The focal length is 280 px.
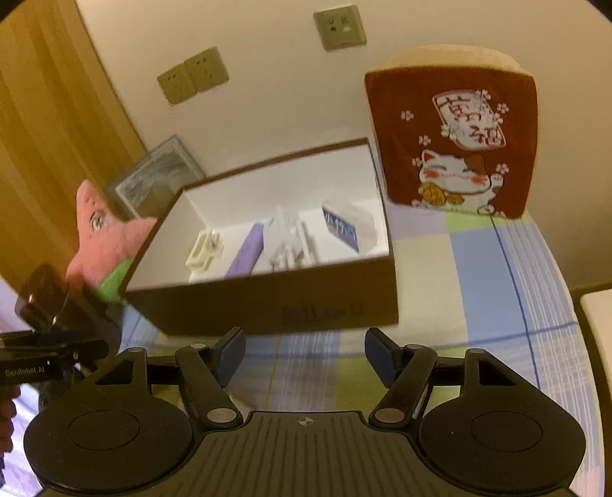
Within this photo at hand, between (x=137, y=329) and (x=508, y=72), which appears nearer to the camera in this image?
(x=508, y=72)

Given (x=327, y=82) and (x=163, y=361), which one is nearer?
(x=163, y=361)

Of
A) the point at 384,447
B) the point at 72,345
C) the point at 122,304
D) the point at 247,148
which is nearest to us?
the point at 384,447

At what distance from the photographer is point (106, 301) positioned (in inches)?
17.59

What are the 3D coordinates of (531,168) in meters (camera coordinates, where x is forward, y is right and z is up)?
(0.277, 0.301, 0.128)

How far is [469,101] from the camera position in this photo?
0.27 meters

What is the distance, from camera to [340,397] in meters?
0.28

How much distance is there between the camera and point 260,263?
45.1 cm

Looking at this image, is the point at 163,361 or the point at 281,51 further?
the point at 281,51

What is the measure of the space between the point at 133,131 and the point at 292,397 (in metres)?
0.73

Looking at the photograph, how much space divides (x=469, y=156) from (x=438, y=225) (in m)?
0.12

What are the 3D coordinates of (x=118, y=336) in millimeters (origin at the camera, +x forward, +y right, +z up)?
(428, -339, -130)

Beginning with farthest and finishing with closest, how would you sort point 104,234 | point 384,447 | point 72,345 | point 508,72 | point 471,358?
point 104,234, point 508,72, point 72,345, point 471,358, point 384,447

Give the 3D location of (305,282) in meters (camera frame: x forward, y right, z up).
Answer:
(0.261, 0.000, -0.016)

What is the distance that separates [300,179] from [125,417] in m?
0.44

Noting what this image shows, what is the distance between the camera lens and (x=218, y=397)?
0.211 feet

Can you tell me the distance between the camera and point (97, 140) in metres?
0.49

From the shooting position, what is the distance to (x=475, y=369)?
0.231 feet

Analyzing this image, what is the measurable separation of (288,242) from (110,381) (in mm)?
336

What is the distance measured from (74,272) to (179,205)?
0.25m

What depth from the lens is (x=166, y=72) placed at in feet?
1.61

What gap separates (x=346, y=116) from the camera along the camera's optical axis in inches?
21.69

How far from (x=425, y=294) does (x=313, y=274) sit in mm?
161
